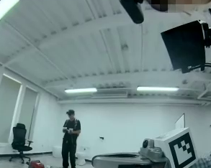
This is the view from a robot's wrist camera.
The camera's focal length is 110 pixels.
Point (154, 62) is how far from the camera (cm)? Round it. 303 centimeters.
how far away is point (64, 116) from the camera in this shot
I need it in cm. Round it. 464 centimeters.
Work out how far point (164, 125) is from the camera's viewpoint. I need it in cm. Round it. 397 centimeters.
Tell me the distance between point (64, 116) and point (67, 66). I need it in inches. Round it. 104 inches.
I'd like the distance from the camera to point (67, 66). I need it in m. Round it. 3.14 meters.
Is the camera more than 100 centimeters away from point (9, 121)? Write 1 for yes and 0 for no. 1
